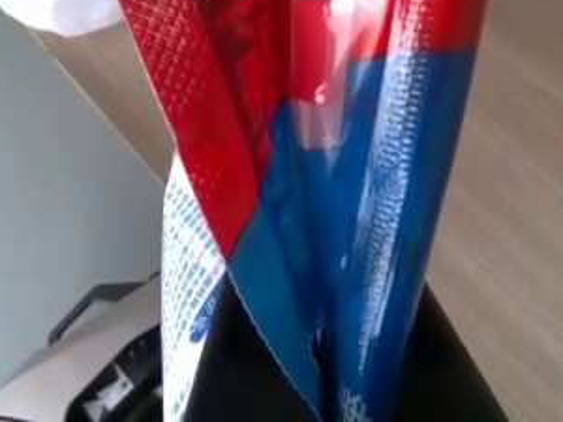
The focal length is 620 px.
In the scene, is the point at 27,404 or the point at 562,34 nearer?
the point at 562,34

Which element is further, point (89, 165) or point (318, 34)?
point (89, 165)

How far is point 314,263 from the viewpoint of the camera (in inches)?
2.61

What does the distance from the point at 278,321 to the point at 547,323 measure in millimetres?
393

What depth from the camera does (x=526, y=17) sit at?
466 mm

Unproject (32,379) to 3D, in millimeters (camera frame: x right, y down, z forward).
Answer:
(-476, 323, 1141)

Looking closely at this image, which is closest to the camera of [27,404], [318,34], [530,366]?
[318,34]

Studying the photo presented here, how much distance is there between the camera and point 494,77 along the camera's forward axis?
45.9cm

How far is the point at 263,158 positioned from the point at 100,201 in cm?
131.4

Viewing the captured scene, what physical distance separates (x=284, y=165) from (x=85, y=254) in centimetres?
129.9

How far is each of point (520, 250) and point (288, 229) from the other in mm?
398

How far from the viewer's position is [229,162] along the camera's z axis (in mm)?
63

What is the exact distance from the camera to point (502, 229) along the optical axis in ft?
1.419

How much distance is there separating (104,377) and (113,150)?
493 mm

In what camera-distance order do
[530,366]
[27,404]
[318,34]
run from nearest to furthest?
[318,34] → [530,366] → [27,404]

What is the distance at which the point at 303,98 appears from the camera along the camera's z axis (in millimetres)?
64

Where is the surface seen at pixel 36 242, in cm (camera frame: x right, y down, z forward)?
(-53.9, 7.0, 131.7)

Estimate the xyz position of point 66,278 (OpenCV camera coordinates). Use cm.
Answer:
(-45.9, 14.4, 128.1)

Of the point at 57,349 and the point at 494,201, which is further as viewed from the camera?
the point at 57,349

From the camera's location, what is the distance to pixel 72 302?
4.142 feet

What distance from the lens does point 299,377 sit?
6.8cm

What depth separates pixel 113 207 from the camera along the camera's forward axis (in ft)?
4.281

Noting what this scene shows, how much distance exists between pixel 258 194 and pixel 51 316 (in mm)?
1312
